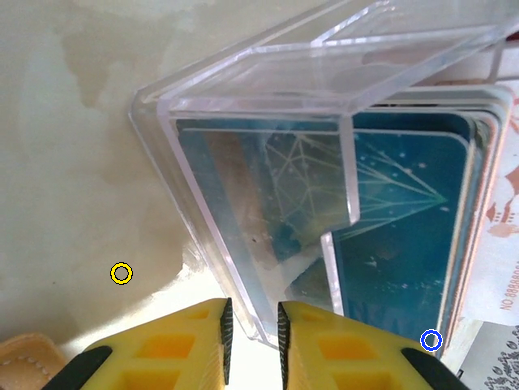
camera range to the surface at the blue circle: 0.074 metres.
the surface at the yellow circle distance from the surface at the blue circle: 0.080 metres.
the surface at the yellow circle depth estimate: 0.086 metres.
